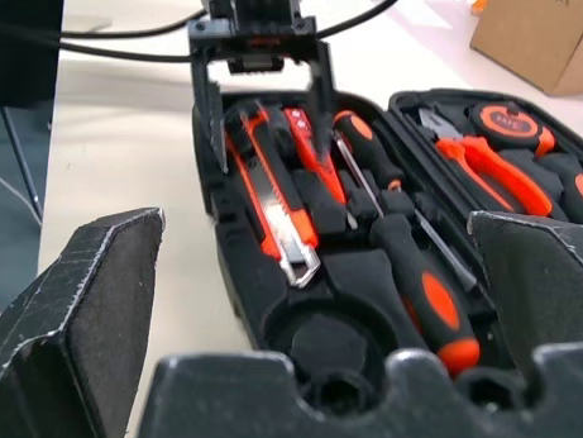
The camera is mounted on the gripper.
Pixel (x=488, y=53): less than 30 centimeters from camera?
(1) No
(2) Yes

(1) No

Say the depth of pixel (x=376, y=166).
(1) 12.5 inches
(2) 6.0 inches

(1) 12.5 inches

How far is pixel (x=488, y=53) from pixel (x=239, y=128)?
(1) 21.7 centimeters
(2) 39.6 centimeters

(2) 39.6 centimeters

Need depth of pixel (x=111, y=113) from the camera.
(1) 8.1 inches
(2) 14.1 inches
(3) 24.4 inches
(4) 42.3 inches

(2) 14.1 inches

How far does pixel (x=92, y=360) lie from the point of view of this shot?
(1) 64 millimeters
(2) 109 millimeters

(1) 64 millimeters

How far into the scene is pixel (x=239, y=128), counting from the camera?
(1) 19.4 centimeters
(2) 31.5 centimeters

(2) 31.5 centimeters

